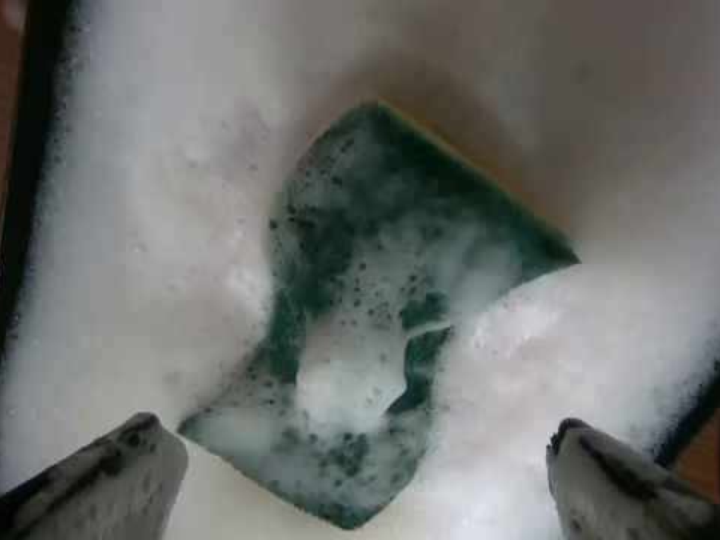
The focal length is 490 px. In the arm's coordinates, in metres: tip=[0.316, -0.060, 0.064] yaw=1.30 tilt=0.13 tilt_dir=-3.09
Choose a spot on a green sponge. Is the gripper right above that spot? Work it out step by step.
Green sponge: at (384, 302)
Going straight down, the gripper lands at: (362, 334)
Gap right in the picture ≈ 0.007 m
Gap up in the picture ≈ 0.010 m
Picture right, in the arm's axes = (cos(yaw), sin(yaw)) = (cos(1.30), sin(1.30)) = (0.267, 0.964)
Picture up, in the arm's axes = (-sin(yaw), cos(yaw)) = (-0.964, 0.267)
Move = gap right * picture right + gap up * picture up = 0.007 * (0.267, 0.964) + 0.010 * (-0.964, 0.267) = (-0.008, 0.009) m
Target = tip + move = (0.316, -0.060) + (-0.008, 0.009) = (0.308, -0.051) m
Distance to move = sqrt((-0.008)^2 + 0.009^2) = 0.012 m
Lined up (within 0.02 m)? 0.012 < 0.02, so yes
